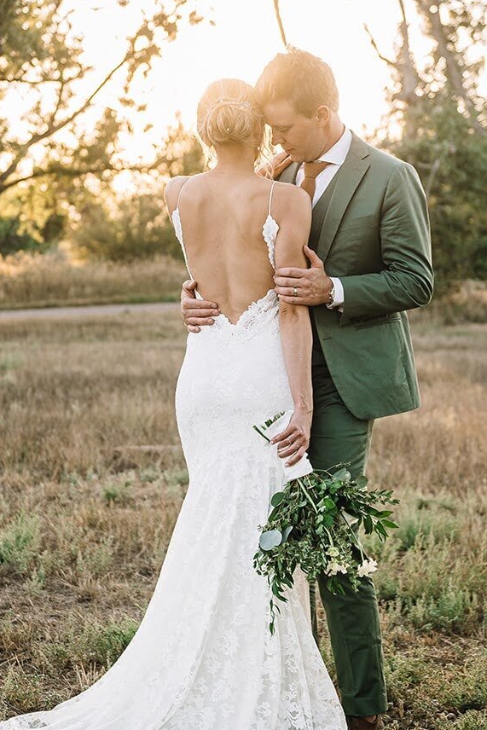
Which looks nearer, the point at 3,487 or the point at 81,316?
the point at 3,487

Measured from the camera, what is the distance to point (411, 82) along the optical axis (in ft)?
94.6

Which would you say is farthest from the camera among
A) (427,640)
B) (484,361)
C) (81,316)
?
(81,316)

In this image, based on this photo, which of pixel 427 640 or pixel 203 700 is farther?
pixel 427 640

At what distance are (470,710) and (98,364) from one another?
34.2 ft

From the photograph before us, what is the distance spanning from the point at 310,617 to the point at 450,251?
69.9 ft

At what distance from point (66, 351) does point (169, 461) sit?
7470 mm

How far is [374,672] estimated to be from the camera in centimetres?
397

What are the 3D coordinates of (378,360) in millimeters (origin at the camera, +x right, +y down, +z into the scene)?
(568, -24, 3969)

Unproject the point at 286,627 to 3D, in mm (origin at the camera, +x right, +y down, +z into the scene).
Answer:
(169, 1056, 3871)

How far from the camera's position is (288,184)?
12.1ft

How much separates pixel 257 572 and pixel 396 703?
1.32 meters

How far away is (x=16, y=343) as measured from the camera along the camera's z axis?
55.9ft

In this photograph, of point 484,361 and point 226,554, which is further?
point 484,361

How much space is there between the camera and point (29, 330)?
19.8 meters

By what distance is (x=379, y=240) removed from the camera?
4.00 meters

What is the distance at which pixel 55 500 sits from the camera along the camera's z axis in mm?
7688

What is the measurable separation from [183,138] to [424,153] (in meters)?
12.0

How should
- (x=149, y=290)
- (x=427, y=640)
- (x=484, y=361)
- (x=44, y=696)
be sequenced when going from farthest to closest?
(x=149, y=290)
(x=484, y=361)
(x=427, y=640)
(x=44, y=696)

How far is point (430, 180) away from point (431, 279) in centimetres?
2077

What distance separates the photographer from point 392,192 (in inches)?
154

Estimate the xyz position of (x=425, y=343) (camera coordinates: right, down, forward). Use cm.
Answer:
(368, -46, 1909)

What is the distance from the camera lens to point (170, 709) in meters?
3.86
